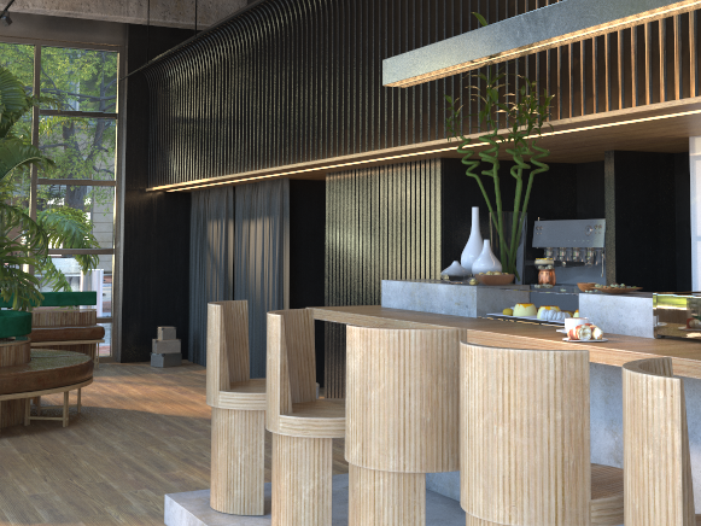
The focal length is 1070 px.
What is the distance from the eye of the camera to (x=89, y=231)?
13.0m

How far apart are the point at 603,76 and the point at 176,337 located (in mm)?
8809

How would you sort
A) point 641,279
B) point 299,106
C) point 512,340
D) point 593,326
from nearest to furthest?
point 593,326
point 512,340
point 641,279
point 299,106

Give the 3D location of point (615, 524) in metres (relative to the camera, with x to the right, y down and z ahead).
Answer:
(0.73, 0.71, 2.98)

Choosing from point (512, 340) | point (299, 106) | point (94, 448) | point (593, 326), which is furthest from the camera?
point (299, 106)

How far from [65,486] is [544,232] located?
3.64 metres

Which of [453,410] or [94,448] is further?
[94,448]

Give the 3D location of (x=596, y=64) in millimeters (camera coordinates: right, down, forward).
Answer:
(1233, -993, 5250)

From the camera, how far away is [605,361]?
369cm

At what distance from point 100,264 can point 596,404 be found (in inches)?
375

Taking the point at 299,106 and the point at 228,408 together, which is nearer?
the point at 228,408

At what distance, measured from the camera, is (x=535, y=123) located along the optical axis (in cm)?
527

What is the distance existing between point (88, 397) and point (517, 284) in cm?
573

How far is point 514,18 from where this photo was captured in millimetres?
4863

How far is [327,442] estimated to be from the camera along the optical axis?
440 cm

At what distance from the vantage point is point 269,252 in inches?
418

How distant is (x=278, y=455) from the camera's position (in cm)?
453

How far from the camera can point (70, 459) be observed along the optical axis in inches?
287

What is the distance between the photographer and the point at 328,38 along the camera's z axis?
824cm

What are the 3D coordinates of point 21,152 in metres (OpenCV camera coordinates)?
(-2.67, -0.91, 8.84)

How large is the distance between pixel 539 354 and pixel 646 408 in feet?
1.85

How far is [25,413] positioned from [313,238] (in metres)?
3.22

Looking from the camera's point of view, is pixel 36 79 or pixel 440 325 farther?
pixel 36 79
